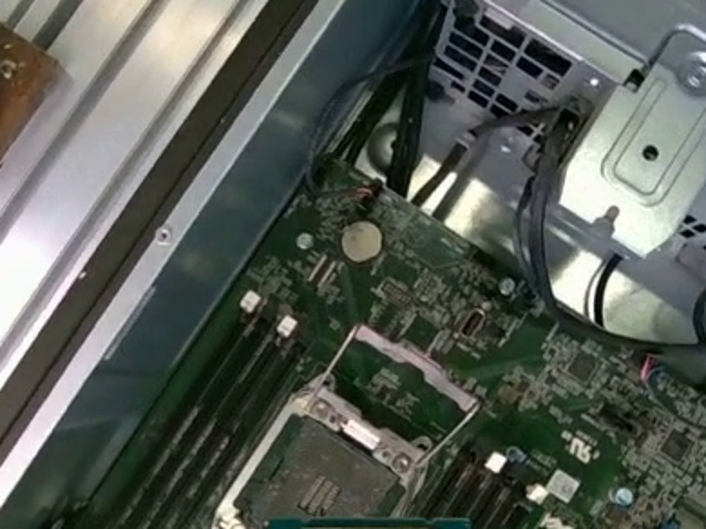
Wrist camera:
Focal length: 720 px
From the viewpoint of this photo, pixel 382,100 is 15.0 inches away.
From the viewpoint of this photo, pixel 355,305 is 13.8 inches away.
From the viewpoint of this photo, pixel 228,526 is 12.9 inches away.
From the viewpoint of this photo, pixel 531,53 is 12.1 inches away.
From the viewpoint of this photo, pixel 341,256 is 13.8 inches away.
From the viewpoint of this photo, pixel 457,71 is 14.1 inches away.
